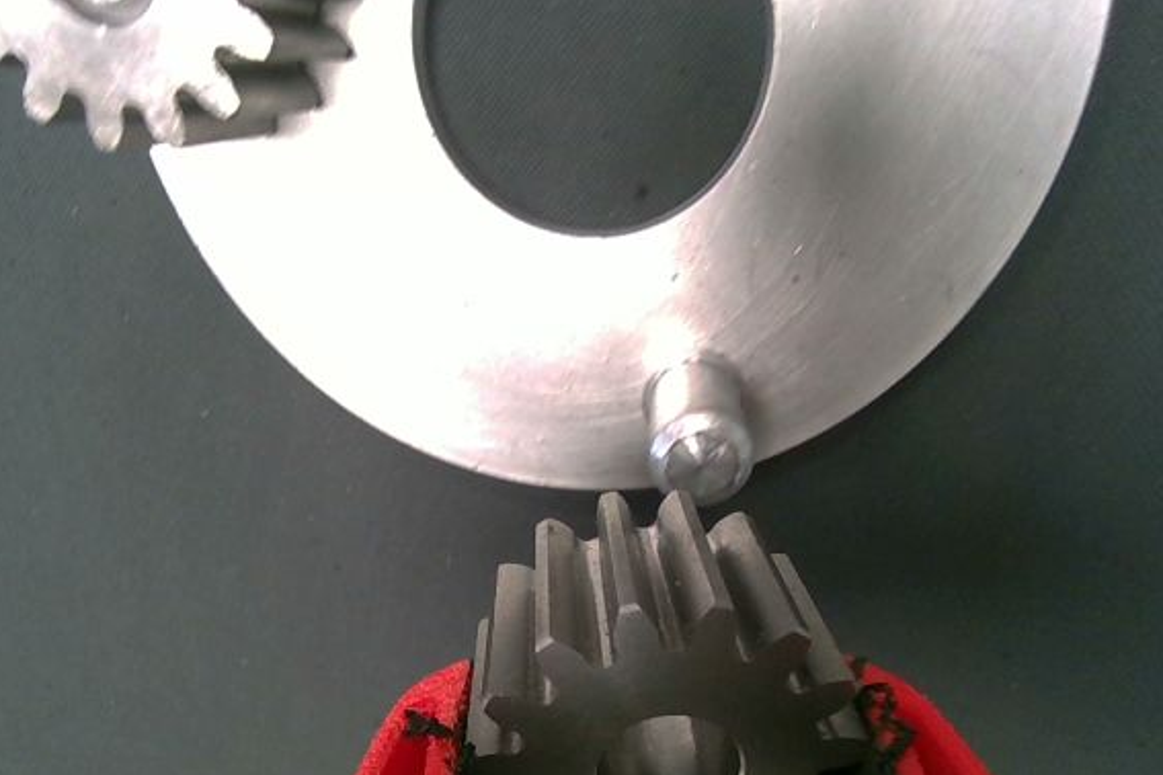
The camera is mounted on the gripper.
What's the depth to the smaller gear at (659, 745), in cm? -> 9.1 centimeters
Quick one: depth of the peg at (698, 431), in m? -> 0.113 meters
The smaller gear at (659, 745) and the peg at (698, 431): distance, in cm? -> 4.4 centimeters
